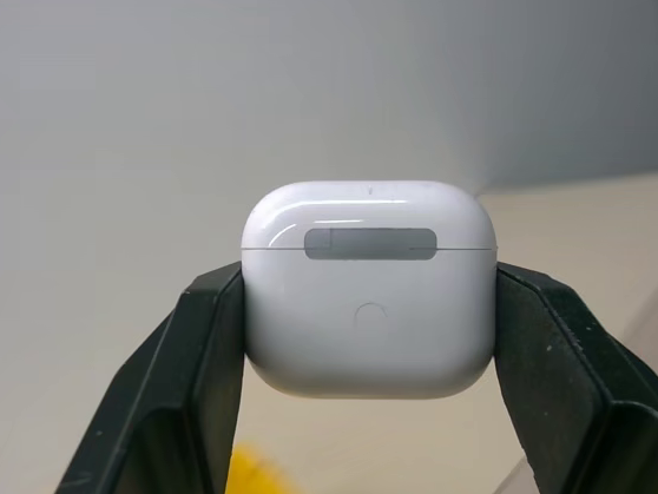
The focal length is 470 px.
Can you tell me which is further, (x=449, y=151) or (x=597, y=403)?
(x=449, y=151)

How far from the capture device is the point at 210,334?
0.226 feet

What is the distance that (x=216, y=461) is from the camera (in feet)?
0.22

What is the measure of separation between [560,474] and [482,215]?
0.04 m

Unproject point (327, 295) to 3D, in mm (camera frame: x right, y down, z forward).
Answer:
(0, 9, 87)

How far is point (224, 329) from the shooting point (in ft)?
0.25

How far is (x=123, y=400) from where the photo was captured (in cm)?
6.1

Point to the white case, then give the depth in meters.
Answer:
(369, 287), 0.086 meters

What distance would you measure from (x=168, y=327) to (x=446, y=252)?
5.0 centimetres

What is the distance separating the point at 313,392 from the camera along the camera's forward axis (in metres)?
0.09

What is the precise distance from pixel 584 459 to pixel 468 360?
26 millimetres

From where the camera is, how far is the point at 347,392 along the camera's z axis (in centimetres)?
8.9

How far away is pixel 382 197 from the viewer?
0.09 m

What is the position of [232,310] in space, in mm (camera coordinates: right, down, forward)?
(-18, 12, 84)

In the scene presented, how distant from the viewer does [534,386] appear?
7.4 cm

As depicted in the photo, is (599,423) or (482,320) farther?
(482,320)

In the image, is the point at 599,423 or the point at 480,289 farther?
the point at 480,289

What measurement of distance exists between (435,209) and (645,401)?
0.04 meters
